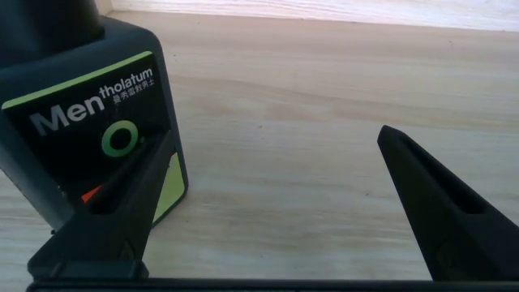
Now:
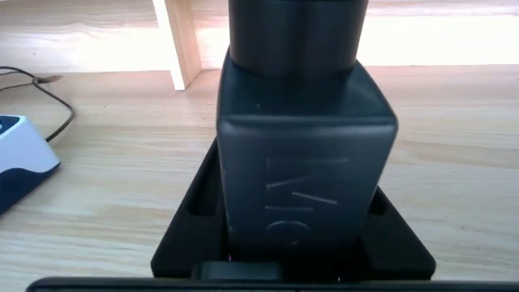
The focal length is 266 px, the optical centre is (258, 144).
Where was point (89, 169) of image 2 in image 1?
out of view
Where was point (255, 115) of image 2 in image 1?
moved
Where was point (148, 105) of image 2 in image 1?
hidden
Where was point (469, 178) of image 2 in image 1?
hidden
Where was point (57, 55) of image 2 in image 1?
out of view
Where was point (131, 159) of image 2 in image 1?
out of view
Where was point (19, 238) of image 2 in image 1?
out of view
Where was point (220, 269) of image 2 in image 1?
on the gripper
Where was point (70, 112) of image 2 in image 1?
out of view
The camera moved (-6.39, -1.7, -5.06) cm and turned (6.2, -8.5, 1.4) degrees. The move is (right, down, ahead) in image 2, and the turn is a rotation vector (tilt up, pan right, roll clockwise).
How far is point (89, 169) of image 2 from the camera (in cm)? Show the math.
Match in image 1: out of view, so can't triangulate
Estimated depth ~ 30.4 cm
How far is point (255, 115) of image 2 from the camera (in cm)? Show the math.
Match in image 1: it moved, so can't triangulate
Estimated depth ~ 5.2 cm
